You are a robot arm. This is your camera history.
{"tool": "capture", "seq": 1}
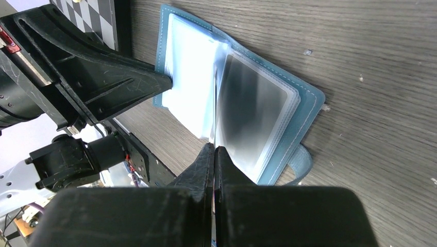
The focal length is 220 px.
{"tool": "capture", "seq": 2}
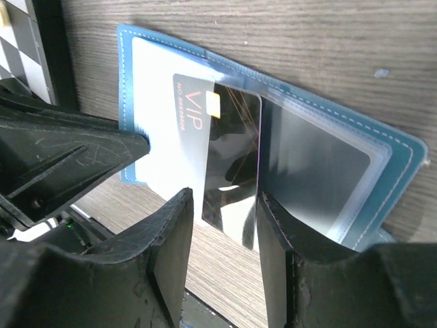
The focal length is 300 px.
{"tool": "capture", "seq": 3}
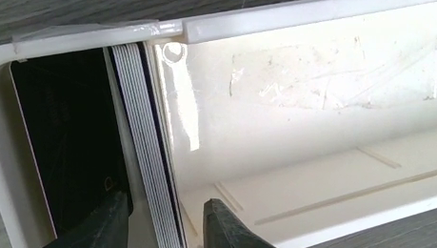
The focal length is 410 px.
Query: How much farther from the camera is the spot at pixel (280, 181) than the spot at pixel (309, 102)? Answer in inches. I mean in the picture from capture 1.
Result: 2 in
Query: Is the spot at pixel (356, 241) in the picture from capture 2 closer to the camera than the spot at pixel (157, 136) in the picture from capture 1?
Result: Yep
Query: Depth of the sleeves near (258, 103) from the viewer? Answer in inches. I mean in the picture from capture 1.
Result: 6 in
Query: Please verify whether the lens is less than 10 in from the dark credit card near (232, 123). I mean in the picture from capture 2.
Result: Yep
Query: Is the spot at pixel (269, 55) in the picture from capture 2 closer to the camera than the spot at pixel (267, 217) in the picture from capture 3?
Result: Yep
